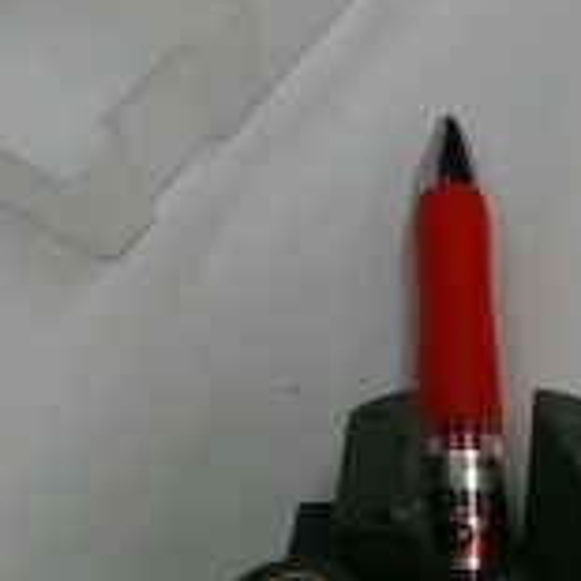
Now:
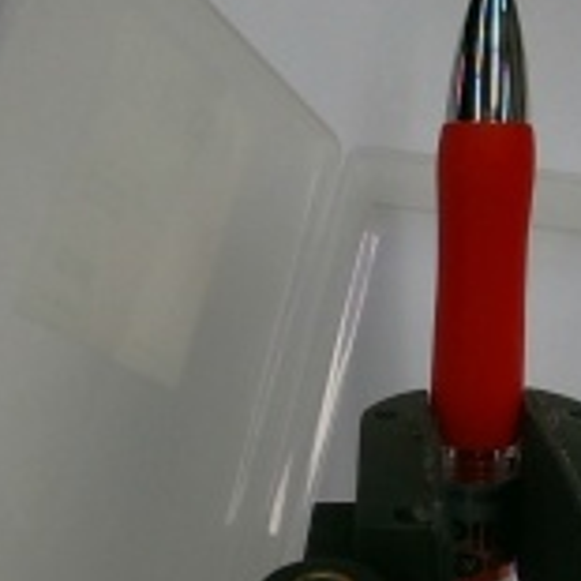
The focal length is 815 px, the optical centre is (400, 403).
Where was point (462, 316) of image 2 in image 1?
moved
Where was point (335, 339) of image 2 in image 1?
out of view
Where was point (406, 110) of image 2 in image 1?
out of view
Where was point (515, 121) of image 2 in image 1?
moved
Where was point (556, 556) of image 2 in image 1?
on the gripper
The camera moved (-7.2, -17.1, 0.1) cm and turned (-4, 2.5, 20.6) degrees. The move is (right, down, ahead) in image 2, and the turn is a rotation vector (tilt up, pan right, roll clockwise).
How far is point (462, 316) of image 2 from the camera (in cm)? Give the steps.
Same point in image 1: it moved, so can't triangulate
Depth by eye: about 9.5 cm
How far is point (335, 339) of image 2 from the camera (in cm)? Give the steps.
Same point in image 1: out of view, so can't triangulate
Depth by eye: about 18.4 cm
